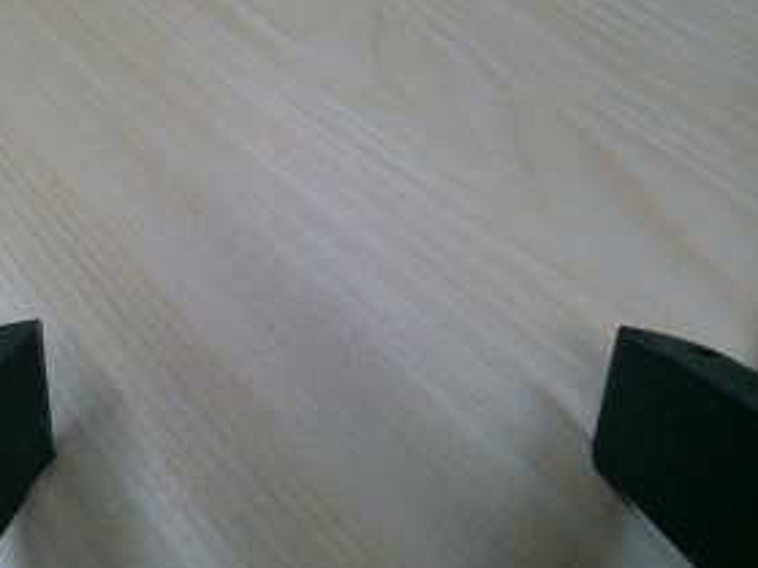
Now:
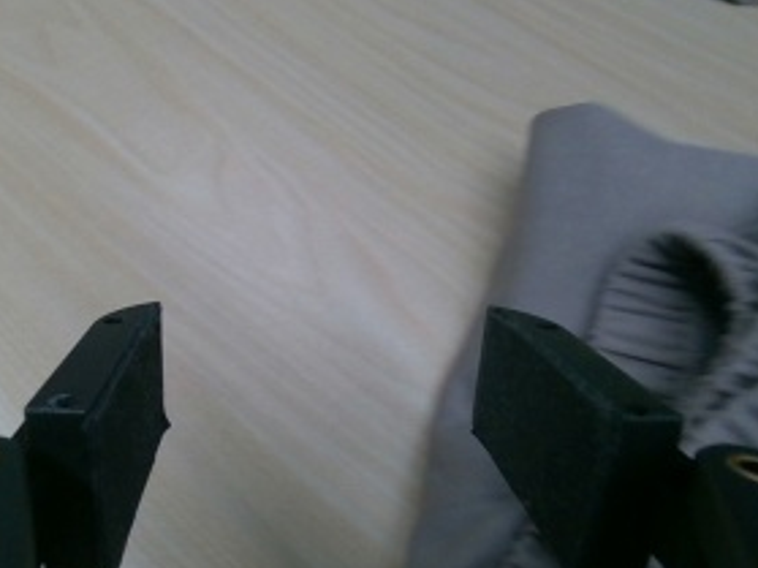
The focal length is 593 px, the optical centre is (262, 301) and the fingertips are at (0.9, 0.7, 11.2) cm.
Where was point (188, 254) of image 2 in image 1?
[335, 140]
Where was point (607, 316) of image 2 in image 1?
out of view
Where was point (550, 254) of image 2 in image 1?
out of view
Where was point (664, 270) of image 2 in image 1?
out of view
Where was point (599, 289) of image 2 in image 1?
out of view
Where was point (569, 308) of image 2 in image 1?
out of view
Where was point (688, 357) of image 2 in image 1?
out of view
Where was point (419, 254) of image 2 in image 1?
[694, 160]
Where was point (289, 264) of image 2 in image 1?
[490, 163]
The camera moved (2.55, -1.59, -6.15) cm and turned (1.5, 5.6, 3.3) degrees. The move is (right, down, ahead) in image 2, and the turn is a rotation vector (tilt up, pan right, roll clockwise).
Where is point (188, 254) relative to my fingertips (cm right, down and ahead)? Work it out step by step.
Match in image 1: (335, 140)
Lens distortion: small
Corrected for the turn = (335, 140) rotated by (-1.5, -5.6, -3.3) degrees = (268, 155)
Shift in y = 155 - 254 = -99 px
Pixels from centre = 155 - 301 = -146 px
Depth = (focal length * move down - pixels from centre * move ahead) / shift = (593 * (-1.59) - (-146) * (-6.15)) / (-99) = (-942.87 - 897.9) / (-99) = -1840.77 / (-99) = 18.6 cm
Right of the camera = (x - centre x) * depth / focal length = (188 - 262) * 18.6 / 593 = -2.3 cm
Down from the camera = (y - centre y) * depth / focal length = (254 - 301) * 18.6 / 593 = -1.5 cm
From the fingertips = (right, down, depth) - fingertips = (-2.3, -1.5, 18.6) - (0.9, 0.7, 11.2) = (-3.2, -2.2, 7.4) cm
Would closing now pinch that exact spot? no
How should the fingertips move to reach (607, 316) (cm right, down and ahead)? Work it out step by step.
Match in image 1: out of view, so can't triangulate
Estimated depth ≈ 14.5 cm
Right of the camera = (x - centre x) * depth / focal length = (607 - 262) * 14.5 / 593 = 8.4 cm
Down from the camera = (y - centre y) * depth / focal length = (316 - 301) * 14.5 / 593 = 0.4 cm
From the fingertips = (right, down, depth) - fingertips = (8.4, 0.4, 14.5) - (0.9, 0.7, 11.2) = (7.5, -0.3, 3.3) cm
Would closing now pinch that exact spot? no
